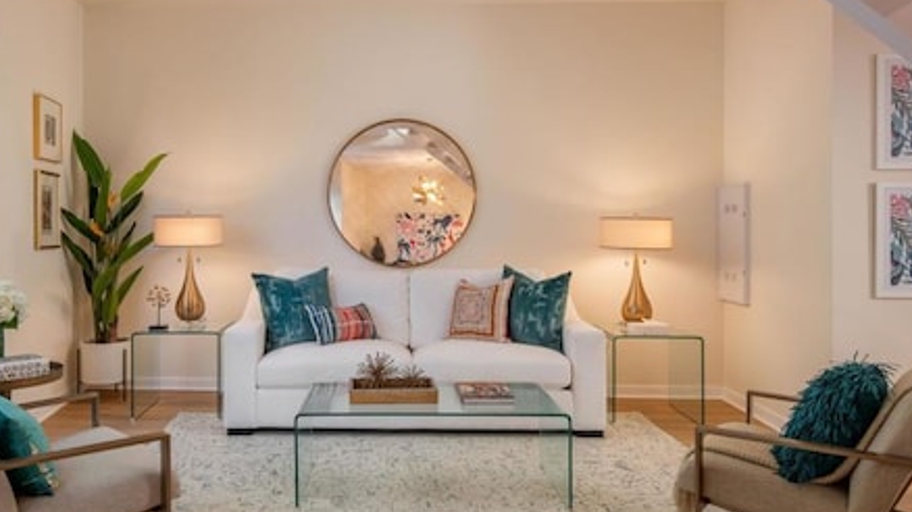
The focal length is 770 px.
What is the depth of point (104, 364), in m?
5.023
